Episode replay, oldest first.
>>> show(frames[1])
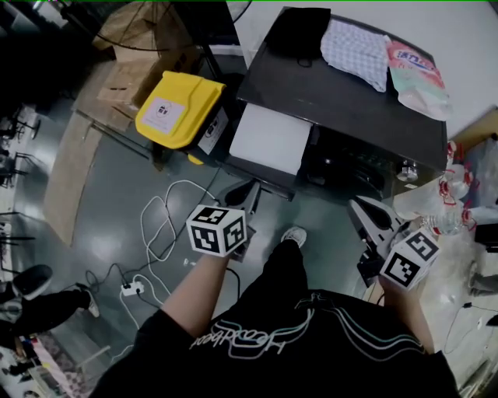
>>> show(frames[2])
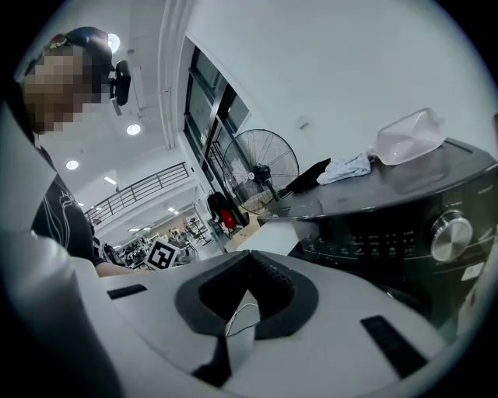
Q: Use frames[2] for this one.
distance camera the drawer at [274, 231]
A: 0.36 metres
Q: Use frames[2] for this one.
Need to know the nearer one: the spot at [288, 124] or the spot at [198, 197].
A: the spot at [288, 124]
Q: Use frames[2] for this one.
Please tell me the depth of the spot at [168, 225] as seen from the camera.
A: 4.46 metres
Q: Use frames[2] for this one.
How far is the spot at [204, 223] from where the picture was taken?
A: 4.66 metres
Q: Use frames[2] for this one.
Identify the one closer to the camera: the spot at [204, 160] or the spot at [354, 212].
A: the spot at [354, 212]
